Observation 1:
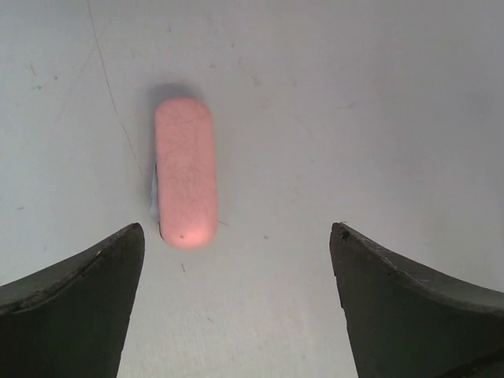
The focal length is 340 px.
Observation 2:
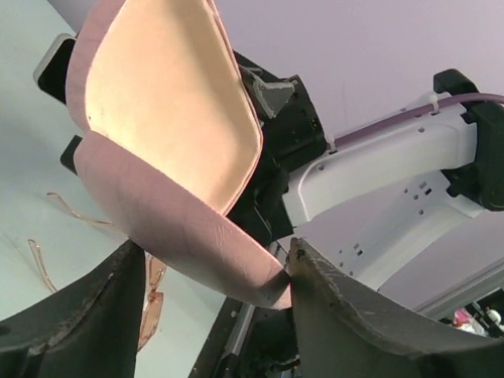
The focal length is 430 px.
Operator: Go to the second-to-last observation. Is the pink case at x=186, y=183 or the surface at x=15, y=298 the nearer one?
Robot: The surface at x=15, y=298.
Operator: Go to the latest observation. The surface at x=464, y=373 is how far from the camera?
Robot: Around 0.05 meters.
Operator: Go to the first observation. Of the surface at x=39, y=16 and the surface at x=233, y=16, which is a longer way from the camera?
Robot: The surface at x=233, y=16.
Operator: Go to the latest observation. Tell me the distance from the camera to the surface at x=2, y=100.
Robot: Around 0.51 meters.
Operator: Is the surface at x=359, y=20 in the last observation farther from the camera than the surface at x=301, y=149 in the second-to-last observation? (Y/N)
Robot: Y.
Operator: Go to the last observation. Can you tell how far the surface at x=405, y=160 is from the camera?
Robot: Around 0.40 meters.
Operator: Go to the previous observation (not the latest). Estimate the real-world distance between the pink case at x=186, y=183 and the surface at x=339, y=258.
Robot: Around 0.24 meters.
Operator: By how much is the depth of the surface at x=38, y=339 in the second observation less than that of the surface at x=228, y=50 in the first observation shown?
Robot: 0.34 meters.
